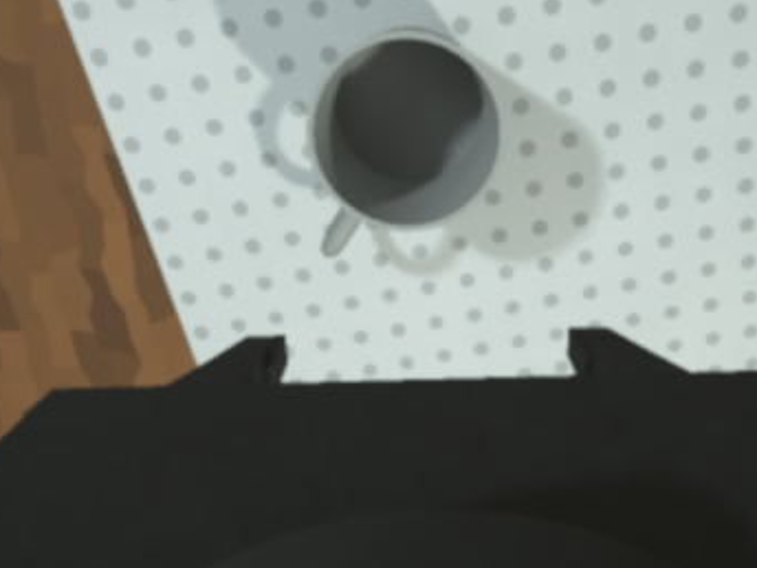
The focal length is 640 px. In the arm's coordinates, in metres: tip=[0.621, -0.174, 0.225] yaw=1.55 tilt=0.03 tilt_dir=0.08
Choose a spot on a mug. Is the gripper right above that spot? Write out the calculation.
Mug: pixel (403, 133)
Spot straight below the gripper: (421, 158)
Error right in the picture ≈ -0.009 m
Error up in the picture ≈ 0.015 m
Picture right, in the arm's axes = (cos(yaw), sin(yaw)) = (cos(1.55), sin(1.55)) = (0.021, 1.000)
Picture up, in the arm's axes = (-sin(yaw), cos(yaw)) = (-1.000, 0.021)
Move = error right × picture right + error up × picture up = -0.009 × (0.021, 1.000) + 0.015 × (-1.000, 0.021) = (-0.015, -0.009) m
Target = tip + move = (0.621, -0.174) + (-0.015, -0.009) = (0.606, -0.183) m
Length of the move = √((-0.015)² + (-0.009)²) = 0.017 m
Lined up (within 0.02 m)? 0.017 < 0.02, so yes
